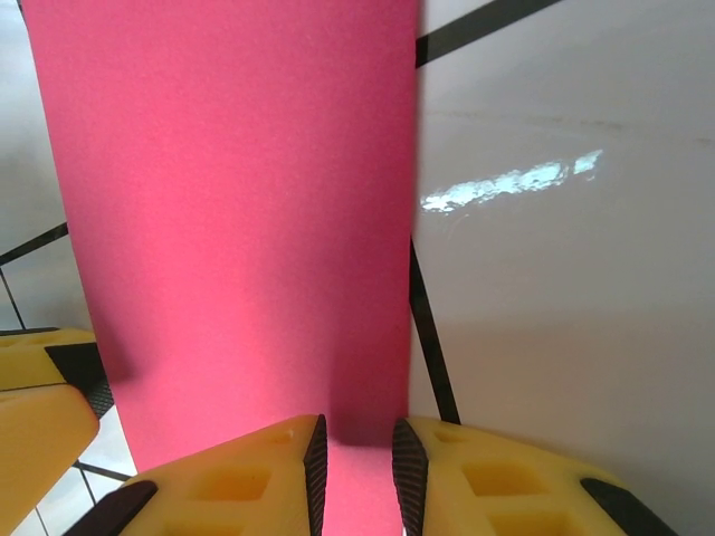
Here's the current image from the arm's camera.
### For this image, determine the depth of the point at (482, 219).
I'd say 7.0 cm.

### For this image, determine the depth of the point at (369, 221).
I'd say 7.6 cm.

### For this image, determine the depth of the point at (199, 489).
I'd say 6.6 cm.

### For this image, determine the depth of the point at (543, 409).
I'd say 7.3 cm.

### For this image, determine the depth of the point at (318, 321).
I'd say 8.8 cm.

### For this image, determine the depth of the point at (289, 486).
I'd say 6.3 cm.

